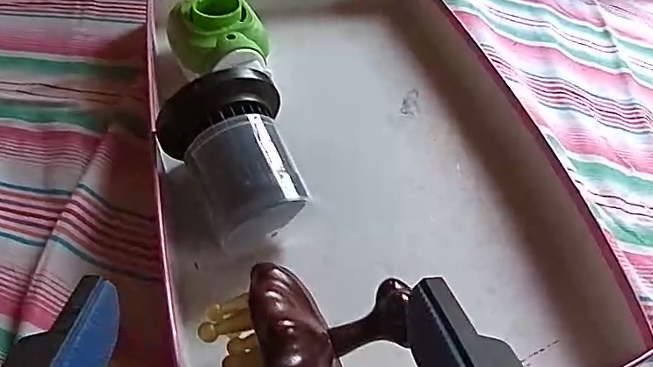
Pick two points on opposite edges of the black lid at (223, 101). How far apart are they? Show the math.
Physical size ≈ 5.5 cm
Edges: (155, 133), (271, 80)
Size in the image = √((271 − 155)² + (133 − 80)²) = 128 px
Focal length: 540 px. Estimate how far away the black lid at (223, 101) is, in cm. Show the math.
Depth = focal length × physical size / size in the image = 540 × 5.5 / 128 = 23.2 cm
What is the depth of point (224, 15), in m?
0.284
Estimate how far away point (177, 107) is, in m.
0.225
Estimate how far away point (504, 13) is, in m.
0.397
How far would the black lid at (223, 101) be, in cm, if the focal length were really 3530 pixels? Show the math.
Depth = focal length × physical size / size in the image = 3530 × 5.5 / 128 = 151.7 cm
